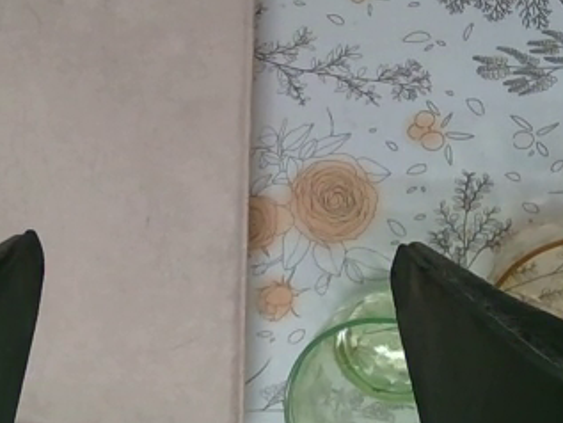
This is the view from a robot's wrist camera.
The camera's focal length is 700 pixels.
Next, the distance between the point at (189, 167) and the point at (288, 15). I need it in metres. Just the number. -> 0.085
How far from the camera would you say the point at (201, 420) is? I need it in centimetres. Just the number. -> 35.5
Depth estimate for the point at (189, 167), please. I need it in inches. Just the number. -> 13.0
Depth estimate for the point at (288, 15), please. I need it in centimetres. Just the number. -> 31.1
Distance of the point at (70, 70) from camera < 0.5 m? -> Yes.
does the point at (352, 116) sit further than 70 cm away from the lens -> No.
